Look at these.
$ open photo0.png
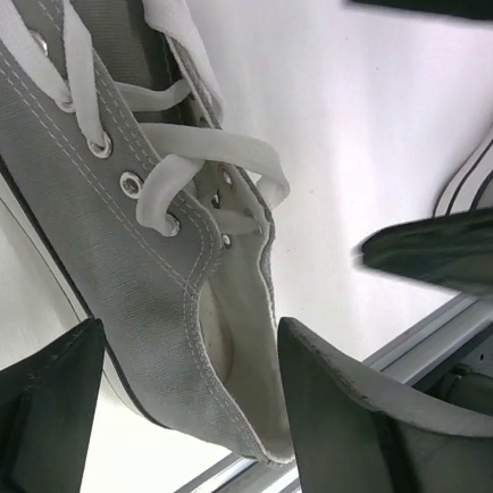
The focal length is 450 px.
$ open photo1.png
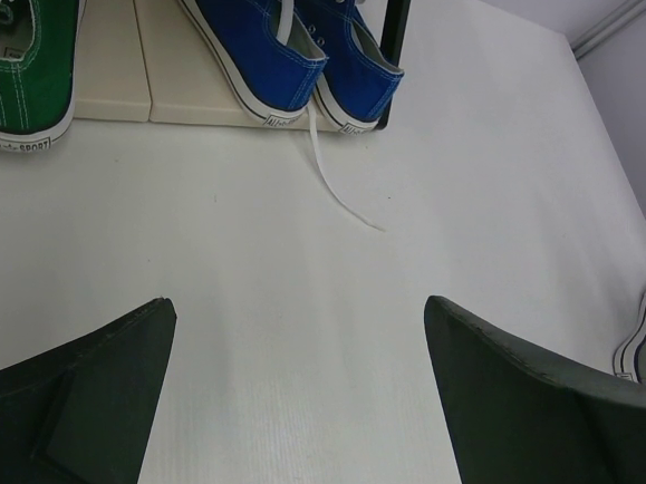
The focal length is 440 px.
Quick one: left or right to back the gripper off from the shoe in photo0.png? right
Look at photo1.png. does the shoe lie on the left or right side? left
